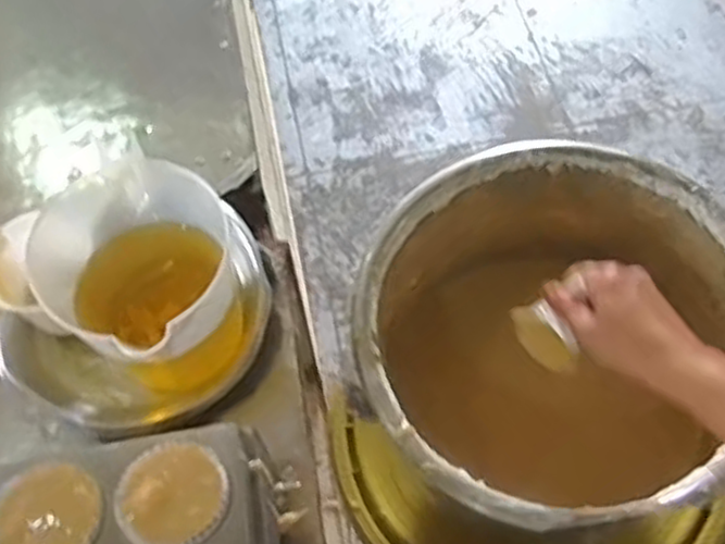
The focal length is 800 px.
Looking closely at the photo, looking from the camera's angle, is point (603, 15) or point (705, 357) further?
point (603, 15)

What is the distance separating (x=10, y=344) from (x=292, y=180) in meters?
1.232

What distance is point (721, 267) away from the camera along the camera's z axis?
71.8 centimetres

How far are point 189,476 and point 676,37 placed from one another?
1873 mm

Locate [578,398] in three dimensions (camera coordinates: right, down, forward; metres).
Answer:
(0.222, 0.130, 0.818)

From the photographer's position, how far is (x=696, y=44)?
6.456 feet

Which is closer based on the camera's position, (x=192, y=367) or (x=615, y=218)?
(x=192, y=367)

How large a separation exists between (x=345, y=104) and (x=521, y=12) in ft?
1.745

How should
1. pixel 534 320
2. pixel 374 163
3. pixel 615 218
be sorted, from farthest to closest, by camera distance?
1. pixel 374 163
2. pixel 615 218
3. pixel 534 320

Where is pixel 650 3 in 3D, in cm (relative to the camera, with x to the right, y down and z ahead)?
(72.3, -67.1, 204.6)

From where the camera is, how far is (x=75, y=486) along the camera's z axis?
481 millimetres

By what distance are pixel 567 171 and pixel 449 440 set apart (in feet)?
0.995

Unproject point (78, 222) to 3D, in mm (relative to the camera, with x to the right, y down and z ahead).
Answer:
(-202, -35, 575)

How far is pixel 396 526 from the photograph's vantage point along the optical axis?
33.31 inches

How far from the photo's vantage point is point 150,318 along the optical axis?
1.953 feet

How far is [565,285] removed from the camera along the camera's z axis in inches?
24.32

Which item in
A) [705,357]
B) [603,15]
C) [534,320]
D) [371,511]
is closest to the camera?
[705,357]

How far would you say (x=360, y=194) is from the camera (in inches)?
70.83

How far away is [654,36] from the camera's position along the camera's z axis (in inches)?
78.43

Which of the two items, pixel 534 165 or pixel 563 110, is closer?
pixel 534 165

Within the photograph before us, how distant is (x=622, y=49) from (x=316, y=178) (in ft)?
2.700

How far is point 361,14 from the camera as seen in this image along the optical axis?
212.1 centimetres

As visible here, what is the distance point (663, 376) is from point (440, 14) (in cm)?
173.5
